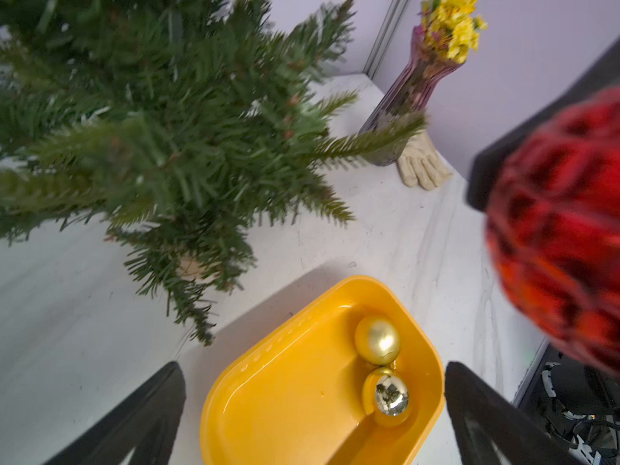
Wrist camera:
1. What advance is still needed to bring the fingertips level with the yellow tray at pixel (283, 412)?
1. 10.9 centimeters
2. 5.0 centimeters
1
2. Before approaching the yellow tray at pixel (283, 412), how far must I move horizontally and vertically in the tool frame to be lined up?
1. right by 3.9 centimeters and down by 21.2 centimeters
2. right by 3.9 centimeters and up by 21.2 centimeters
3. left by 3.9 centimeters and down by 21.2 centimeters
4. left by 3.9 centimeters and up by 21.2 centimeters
3
